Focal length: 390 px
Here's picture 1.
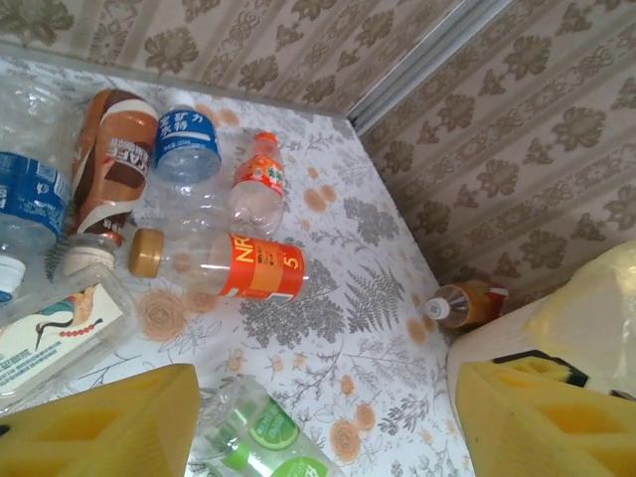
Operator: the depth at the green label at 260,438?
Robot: 27.2 centimetres
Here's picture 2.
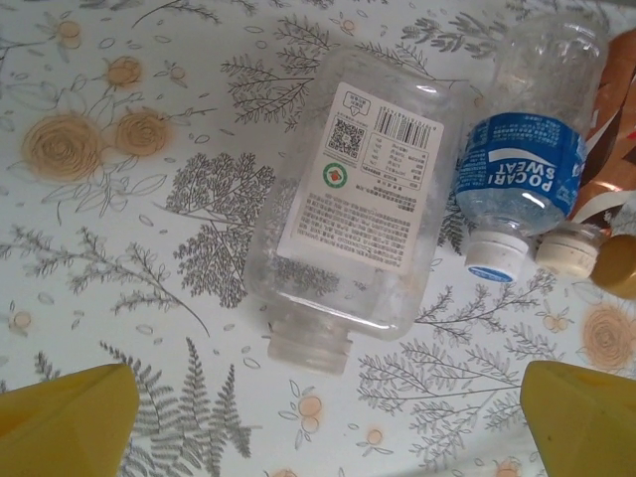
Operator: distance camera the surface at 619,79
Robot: 24.3 centimetres
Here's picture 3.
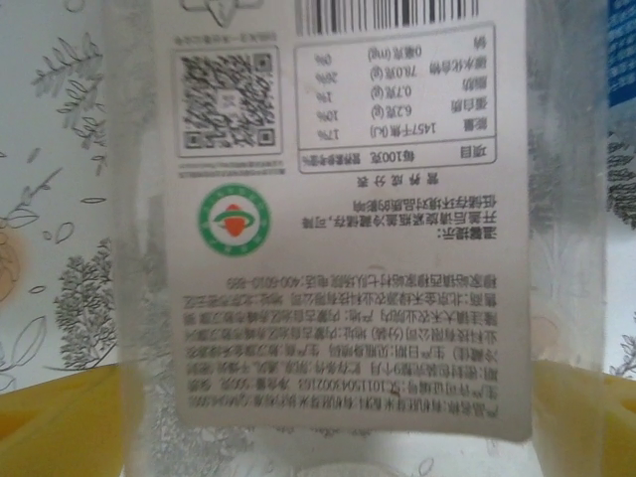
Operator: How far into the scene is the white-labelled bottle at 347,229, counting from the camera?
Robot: 11.6 centimetres
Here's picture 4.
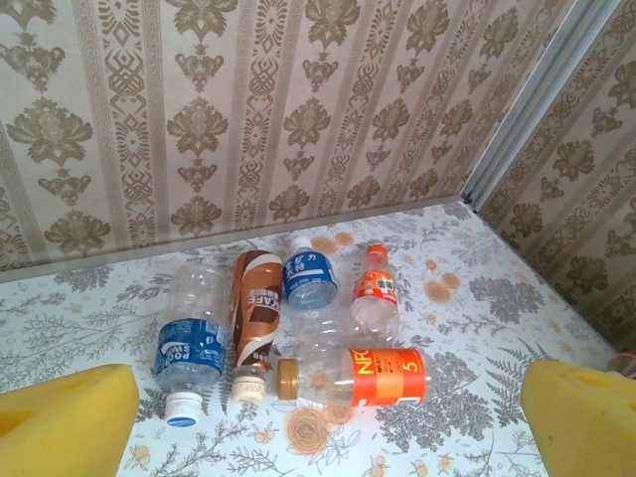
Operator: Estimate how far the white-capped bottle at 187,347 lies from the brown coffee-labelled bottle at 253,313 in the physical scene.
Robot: 7.9 centimetres
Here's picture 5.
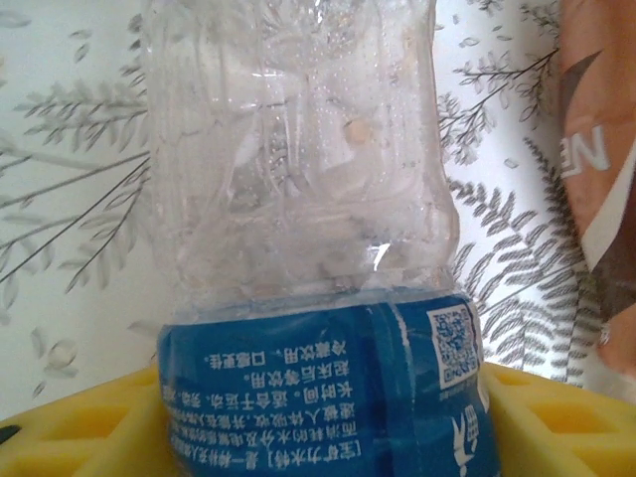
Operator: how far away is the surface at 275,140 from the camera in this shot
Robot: 11.7 centimetres
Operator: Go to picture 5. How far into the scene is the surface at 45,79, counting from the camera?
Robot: 10.9 centimetres
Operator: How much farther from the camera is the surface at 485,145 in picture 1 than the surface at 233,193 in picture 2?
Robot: 44.2 centimetres
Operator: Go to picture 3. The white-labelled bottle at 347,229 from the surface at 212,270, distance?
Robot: 4.5 centimetres
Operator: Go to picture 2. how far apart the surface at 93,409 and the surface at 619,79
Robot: 31.8 centimetres
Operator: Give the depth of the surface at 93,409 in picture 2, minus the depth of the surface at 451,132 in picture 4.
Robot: -58.2 centimetres
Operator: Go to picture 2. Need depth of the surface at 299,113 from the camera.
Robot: 24.5 centimetres
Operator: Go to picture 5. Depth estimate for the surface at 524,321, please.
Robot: 12.9 centimetres
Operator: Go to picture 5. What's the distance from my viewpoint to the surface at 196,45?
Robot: 11.8 centimetres
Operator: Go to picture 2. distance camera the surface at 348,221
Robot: 18.7 centimetres
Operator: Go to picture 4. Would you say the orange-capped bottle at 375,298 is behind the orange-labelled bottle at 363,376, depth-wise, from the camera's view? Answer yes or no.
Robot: Yes
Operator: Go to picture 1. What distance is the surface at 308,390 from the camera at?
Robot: 38.8 centimetres
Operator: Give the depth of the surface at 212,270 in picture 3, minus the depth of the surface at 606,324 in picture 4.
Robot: -52.4 centimetres
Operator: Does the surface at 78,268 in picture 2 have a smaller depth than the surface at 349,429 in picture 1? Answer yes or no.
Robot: Yes
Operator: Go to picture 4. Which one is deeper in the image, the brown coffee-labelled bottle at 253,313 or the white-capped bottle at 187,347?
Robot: The brown coffee-labelled bottle
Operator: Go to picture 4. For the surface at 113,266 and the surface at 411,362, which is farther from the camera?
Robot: The surface at 113,266
